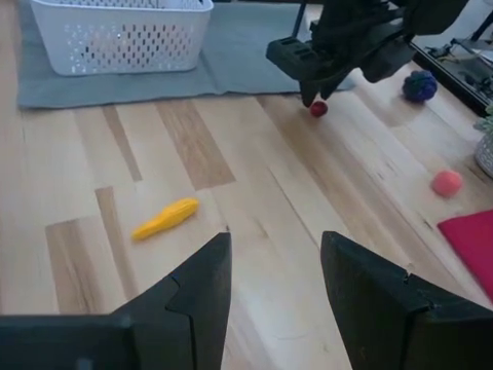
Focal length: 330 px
### To back off from the small pink ball at [448, 181], should the gripper head left or right in the camera's view?
(A) right (B) left
(B)

### Suppose the image is cut down the middle and the two halves trade places. Would the small pink ball at [448, 181] then sit in the right-hand half?
(A) no (B) yes
(A)

